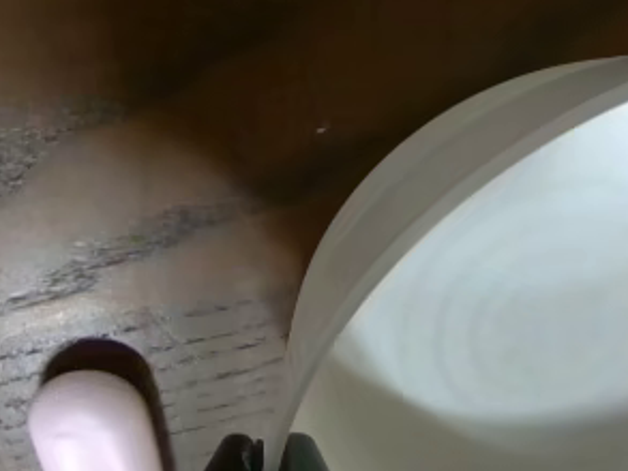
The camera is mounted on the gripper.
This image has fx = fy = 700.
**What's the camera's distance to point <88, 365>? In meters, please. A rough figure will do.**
0.13 m

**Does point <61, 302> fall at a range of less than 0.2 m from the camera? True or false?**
true

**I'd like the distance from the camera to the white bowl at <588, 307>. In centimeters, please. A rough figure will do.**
13 cm

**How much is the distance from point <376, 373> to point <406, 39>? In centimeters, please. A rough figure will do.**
6 cm

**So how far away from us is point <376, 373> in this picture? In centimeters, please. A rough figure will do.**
13 cm

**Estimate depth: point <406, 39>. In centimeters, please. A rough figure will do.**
11 cm

